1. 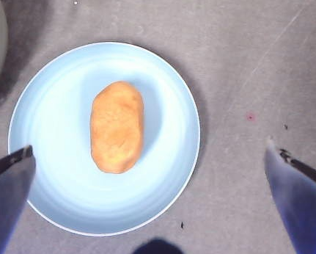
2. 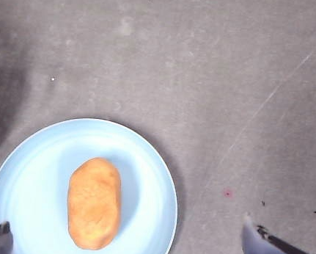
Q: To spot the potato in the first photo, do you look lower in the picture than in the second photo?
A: no
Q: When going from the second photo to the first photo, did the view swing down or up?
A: down
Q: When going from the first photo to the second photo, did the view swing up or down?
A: up
